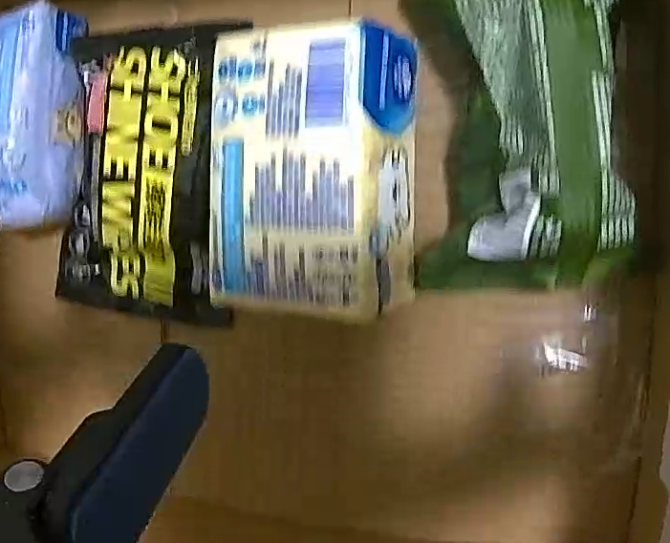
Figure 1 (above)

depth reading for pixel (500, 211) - 17.0 cm.
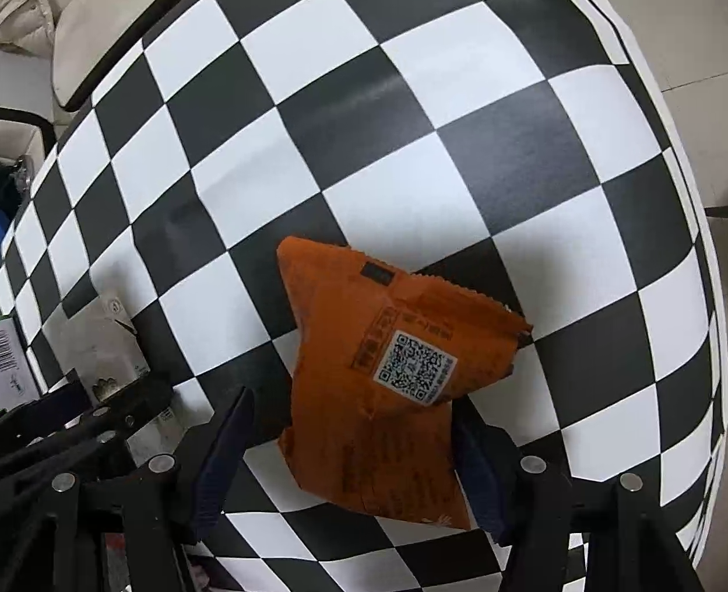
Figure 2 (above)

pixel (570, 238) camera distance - 10.0 cm.
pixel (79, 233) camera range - 14.2 cm.
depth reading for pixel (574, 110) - 9.1 cm.
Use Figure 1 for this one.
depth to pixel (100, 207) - 23.7 cm.
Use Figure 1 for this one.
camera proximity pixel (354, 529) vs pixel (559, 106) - Pixel (559, 106).
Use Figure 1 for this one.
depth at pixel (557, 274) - 17.1 cm.
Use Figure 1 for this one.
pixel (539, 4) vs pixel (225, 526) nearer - Pixel (539, 4).
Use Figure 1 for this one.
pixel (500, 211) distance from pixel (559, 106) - 3.6 cm.
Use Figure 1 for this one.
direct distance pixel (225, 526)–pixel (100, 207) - 14.6 cm.
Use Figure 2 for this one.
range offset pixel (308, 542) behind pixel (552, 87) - 5.5 cm.
